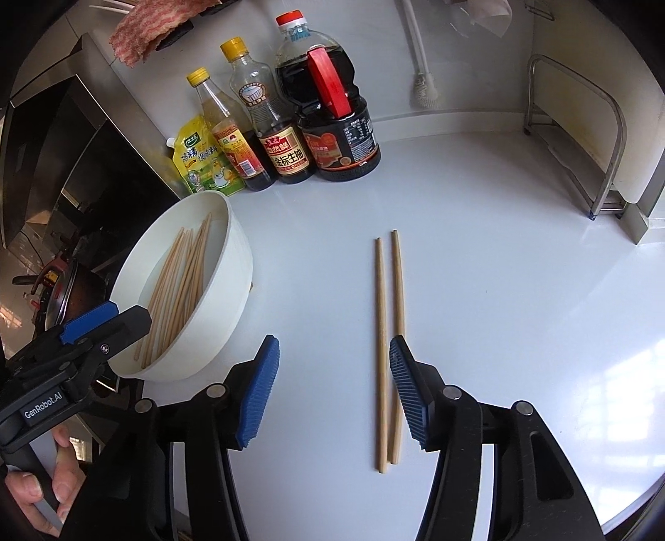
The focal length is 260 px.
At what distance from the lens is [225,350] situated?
280mm

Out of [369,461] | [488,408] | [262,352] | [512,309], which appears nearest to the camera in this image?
[488,408]

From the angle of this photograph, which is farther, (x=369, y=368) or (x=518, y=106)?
(x=518, y=106)

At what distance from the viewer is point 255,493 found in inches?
7.26

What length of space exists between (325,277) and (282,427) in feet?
0.542

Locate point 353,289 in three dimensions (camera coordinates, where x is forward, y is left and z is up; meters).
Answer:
(0.265, -0.020, -0.006)

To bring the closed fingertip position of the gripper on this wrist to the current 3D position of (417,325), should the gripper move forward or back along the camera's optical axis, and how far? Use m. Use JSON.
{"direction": "forward", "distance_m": 0.096}

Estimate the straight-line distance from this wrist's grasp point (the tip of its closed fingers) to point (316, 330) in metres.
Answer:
0.129

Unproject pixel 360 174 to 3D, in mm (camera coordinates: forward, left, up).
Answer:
(346, -39, 157)

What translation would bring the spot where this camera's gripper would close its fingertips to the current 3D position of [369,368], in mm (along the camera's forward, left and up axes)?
(91, -31, -40)

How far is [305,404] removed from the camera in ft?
0.725

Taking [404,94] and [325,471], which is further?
[404,94]

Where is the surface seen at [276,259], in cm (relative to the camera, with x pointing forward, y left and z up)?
(32.3, 7.4, 3.2)

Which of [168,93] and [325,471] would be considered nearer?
[325,471]

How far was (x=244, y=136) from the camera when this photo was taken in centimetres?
33.2

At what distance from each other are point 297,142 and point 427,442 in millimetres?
384

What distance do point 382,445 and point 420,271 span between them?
0.557 ft

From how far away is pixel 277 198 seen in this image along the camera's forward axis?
1.280ft

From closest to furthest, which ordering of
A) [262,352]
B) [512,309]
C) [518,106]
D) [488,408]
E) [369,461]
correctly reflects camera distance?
[488,408] → [262,352] → [369,461] → [512,309] → [518,106]

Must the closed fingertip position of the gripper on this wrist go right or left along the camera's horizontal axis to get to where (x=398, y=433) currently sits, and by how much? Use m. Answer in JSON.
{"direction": "right", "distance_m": 0.052}

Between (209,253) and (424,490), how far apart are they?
0.384 m

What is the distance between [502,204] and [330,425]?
12.24 inches

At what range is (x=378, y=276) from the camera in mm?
263

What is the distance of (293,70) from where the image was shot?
0.219 meters

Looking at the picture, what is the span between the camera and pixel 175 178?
1.338 ft

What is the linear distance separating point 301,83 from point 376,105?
155 mm

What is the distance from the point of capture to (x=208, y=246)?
348 millimetres
